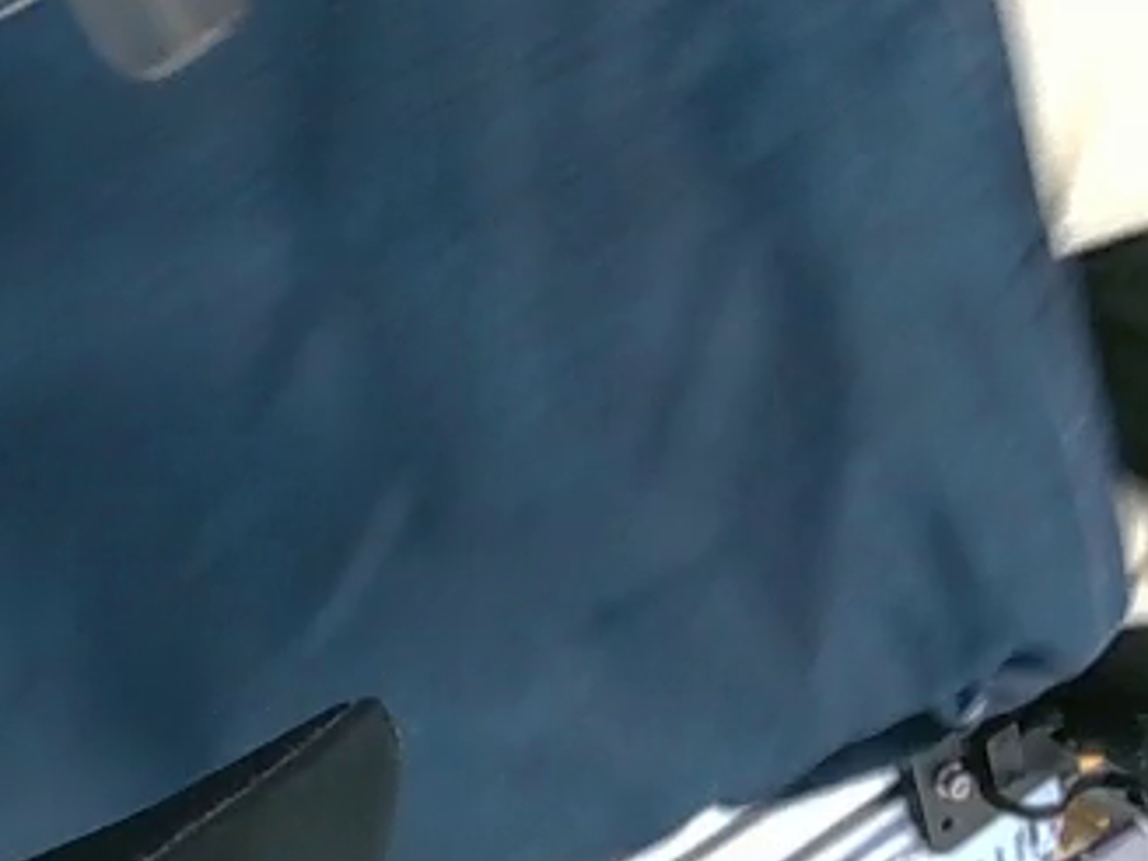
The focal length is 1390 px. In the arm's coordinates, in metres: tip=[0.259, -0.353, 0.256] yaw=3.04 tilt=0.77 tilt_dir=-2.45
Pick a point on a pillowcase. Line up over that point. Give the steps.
Pillowcase: pixel (355, 337)
Spot straight below the gripper: (409, 469)
Gap right in the picture ≈ -0.005 m
Gap up in the picture ≈ 0.022 m
Picture right, in the arm's axes = (cos(yaw), sin(yaw)) = (cos(3.04), sin(3.04)) = (-0.995, 0.101)
Picture up, in the arm's axes = (-sin(yaw), cos(yaw)) = (-0.101, -0.995)
Move = gap right · picture right + gap up · picture up = -0.005 · (-0.995, 0.101) + 0.022 · (-0.101, -0.995) = (0.003, -0.022) m
Goal = tip + move = (0.259, -0.353) + (0.003, -0.022) = (0.262, -0.375) m
Length of the move = √(0.003² + (-0.022)²) = 0.022 m
Already lined up (within 0.02 m)? 0.022 ≥ 0.02, so no
